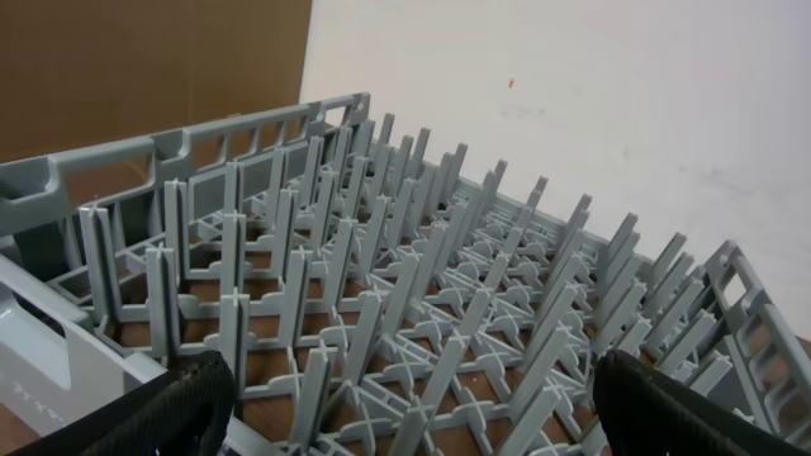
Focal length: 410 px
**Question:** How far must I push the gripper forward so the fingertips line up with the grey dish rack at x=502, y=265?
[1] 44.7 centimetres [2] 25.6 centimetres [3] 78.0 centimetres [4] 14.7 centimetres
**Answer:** [2] 25.6 centimetres

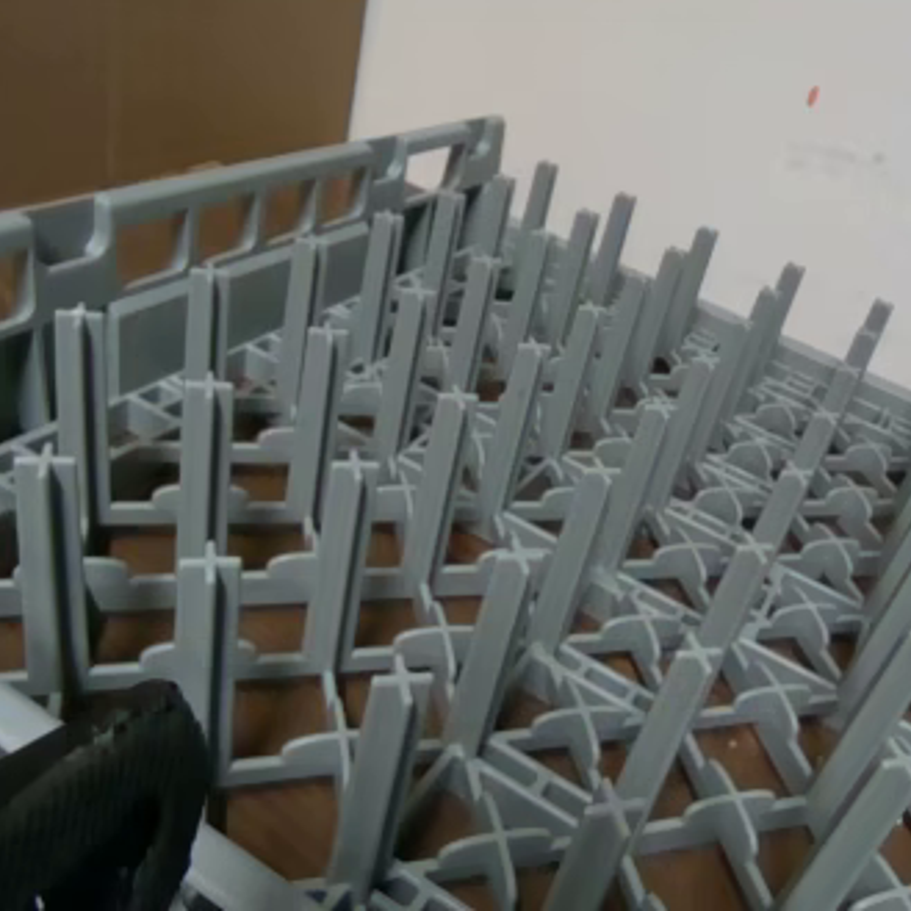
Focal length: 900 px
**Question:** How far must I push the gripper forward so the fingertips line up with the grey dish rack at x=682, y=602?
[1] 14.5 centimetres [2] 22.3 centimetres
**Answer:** [2] 22.3 centimetres

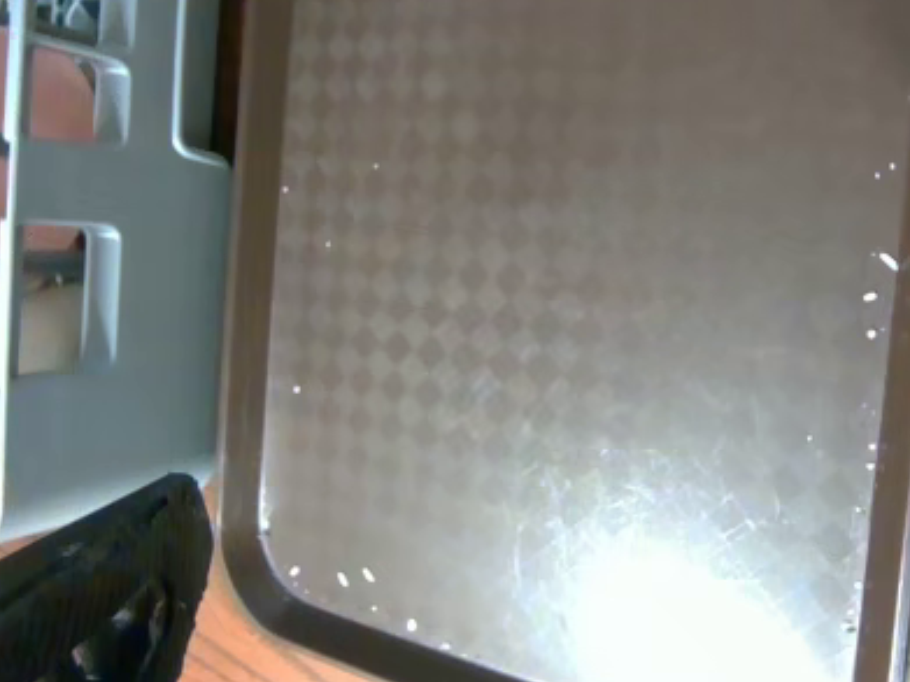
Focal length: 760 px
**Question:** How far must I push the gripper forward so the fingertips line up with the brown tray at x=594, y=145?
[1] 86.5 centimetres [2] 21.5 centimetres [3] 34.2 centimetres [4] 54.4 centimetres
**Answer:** [2] 21.5 centimetres

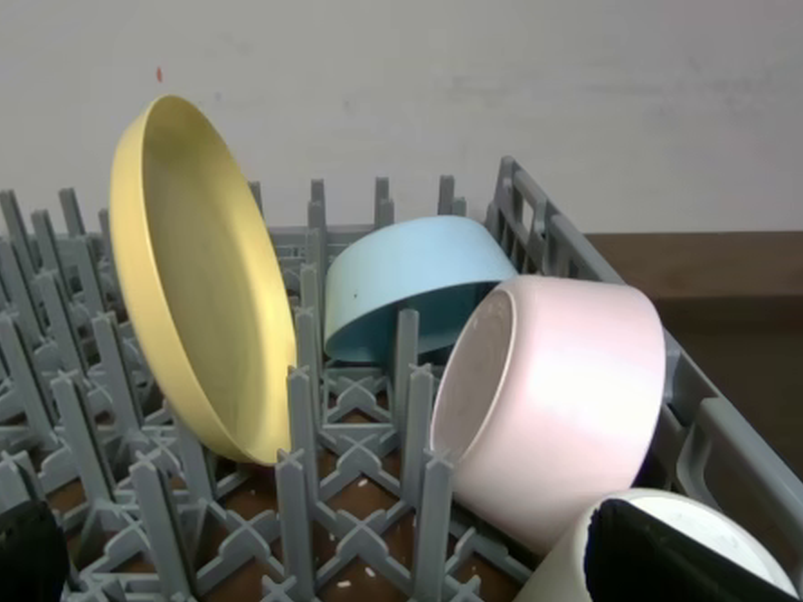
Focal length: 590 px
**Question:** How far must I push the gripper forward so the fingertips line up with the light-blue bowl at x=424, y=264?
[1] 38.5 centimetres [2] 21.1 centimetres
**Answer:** [2] 21.1 centimetres

